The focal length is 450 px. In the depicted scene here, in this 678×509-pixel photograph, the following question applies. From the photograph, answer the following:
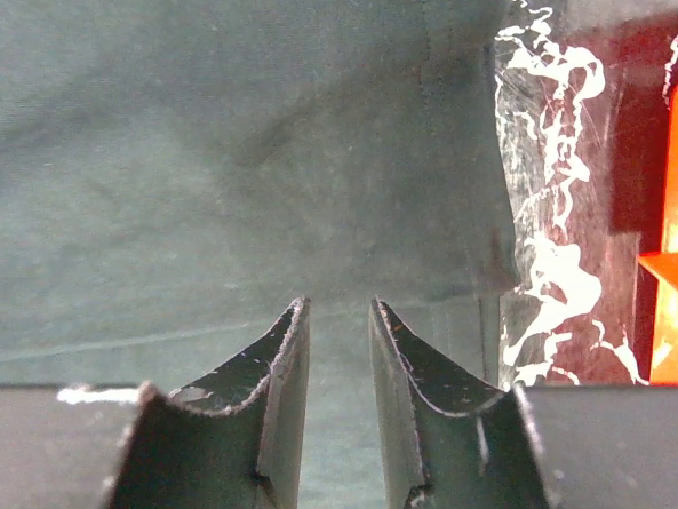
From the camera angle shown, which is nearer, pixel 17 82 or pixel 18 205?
pixel 17 82

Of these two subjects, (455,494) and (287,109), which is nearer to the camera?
(455,494)

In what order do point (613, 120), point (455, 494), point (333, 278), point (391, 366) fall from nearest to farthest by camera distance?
point (455, 494) < point (391, 366) < point (613, 120) < point (333, 278)

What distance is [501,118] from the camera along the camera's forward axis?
151 mm

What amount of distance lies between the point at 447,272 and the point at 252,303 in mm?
82

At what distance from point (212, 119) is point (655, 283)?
17.8cm

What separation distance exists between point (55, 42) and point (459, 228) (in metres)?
0.159

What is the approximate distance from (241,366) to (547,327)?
13.8cm

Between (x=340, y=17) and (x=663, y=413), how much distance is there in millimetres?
144

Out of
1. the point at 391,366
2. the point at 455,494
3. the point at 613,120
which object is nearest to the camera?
the point at 455,494

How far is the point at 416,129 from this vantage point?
0.510 ft

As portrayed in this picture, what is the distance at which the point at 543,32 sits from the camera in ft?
0.458

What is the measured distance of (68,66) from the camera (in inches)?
6.24

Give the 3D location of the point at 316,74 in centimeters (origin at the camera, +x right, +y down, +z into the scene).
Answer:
(-0.8, -6.1, 15.2)

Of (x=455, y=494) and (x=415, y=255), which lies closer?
(x=455, y=494)

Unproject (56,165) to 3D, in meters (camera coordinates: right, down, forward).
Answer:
(-0.110, -0.035, 0.174)

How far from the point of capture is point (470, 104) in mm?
150

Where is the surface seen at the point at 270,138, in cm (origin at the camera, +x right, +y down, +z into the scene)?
(-2.5, -4.2, 16.2)

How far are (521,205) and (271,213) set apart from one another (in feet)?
0.307

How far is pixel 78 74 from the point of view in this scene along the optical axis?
15.9cm

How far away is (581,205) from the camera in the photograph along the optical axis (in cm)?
16.0

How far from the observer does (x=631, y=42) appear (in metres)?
0.138

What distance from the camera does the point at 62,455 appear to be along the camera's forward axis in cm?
3.1
